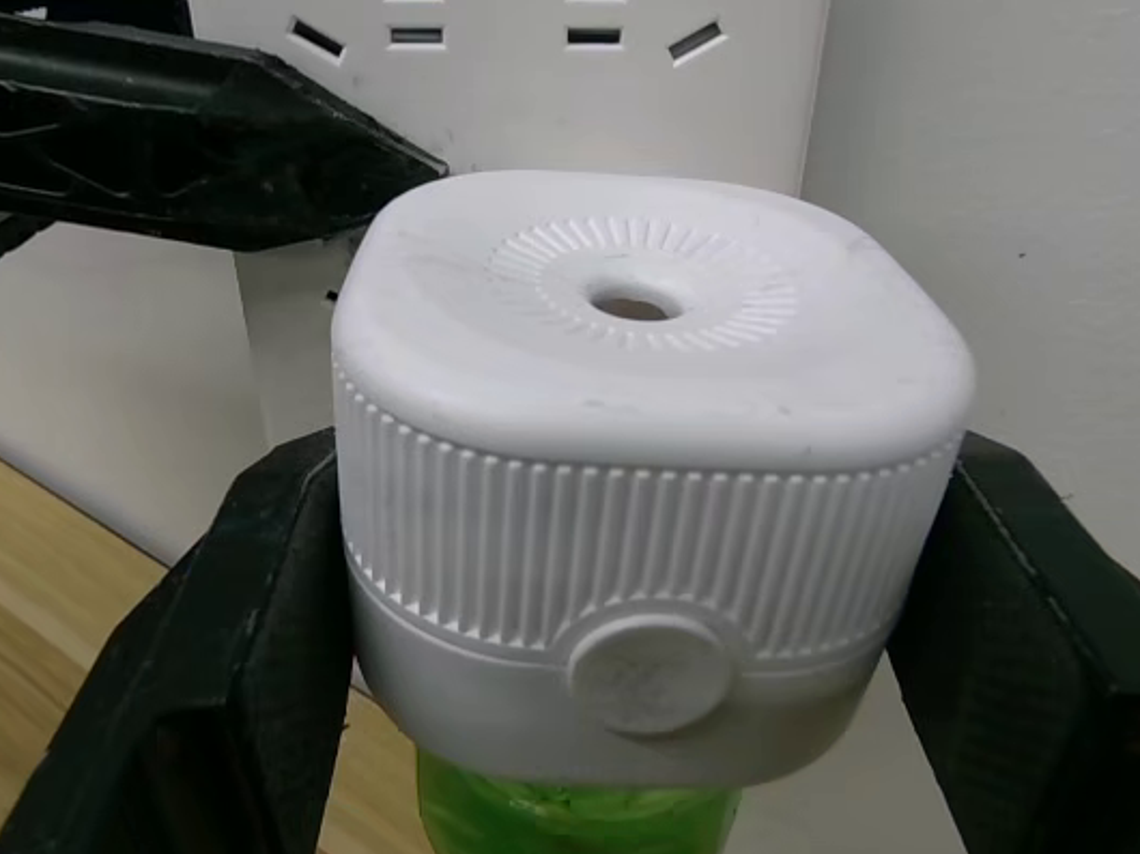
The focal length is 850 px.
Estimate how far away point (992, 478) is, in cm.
7.6
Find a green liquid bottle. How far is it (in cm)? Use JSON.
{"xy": [581, 820], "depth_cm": 8.6}
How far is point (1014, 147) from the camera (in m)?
0.168
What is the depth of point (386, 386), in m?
0.064
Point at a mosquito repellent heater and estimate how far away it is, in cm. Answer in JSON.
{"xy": [648, 485], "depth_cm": 6.1}
